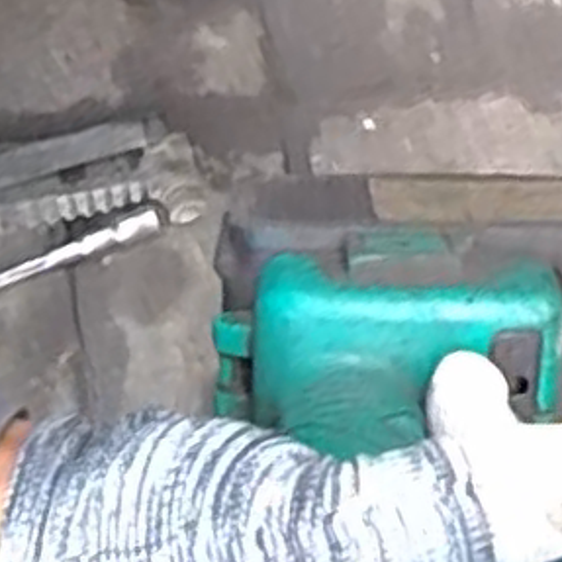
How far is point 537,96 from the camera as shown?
563mm

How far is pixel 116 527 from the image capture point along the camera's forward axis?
20.4cm

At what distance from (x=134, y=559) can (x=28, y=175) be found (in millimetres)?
325

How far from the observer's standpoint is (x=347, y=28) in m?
0.568

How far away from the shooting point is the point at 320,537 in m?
0.185

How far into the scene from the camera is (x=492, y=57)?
57.0cm

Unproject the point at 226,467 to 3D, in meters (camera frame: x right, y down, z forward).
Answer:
(-0.009, 0.032, 0.198)

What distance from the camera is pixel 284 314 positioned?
11.33 inches

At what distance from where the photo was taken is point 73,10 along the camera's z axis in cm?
55.1

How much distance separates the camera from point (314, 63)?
557 mm

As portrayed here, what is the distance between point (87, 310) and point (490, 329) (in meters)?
0.245

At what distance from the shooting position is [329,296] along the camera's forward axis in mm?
283

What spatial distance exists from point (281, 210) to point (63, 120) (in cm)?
23.7

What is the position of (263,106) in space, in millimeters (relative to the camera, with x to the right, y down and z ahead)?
(-9, -79, 543)

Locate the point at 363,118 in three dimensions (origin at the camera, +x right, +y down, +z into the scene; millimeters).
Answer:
(37, -73, 545)

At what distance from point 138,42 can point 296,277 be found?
0.946 ft
